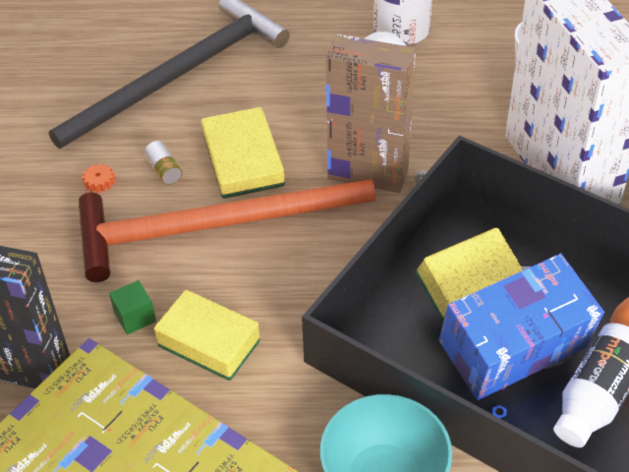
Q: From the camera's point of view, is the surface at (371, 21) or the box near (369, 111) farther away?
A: the surface at (371, 21)
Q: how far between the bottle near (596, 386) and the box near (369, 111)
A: ~0.382 meters
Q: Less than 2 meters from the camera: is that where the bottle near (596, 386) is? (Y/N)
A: Y
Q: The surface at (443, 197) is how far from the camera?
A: ~1.236 meters
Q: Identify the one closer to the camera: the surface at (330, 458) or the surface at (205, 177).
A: the surface at (330, 458)
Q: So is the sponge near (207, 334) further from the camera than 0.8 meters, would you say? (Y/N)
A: Y
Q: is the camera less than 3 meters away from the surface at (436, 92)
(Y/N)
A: Y
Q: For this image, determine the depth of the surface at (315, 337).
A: ~1.056 meters
